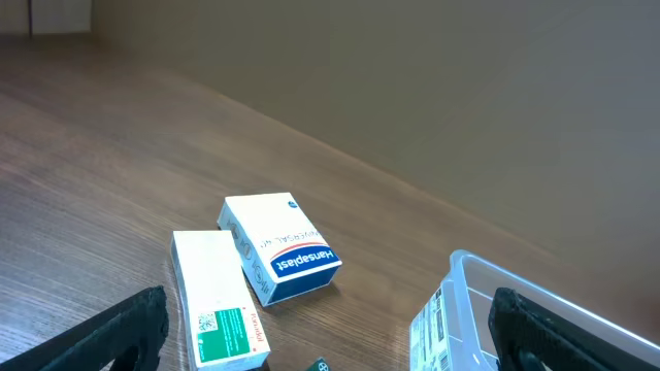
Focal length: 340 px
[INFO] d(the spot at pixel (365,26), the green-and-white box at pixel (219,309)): 18 in
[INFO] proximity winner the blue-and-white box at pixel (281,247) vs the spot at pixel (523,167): The blue-and-white box at pixel (281,247)
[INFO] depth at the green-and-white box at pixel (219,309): 10 in
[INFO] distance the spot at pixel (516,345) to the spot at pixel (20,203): 14 in
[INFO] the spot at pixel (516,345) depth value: 3 in
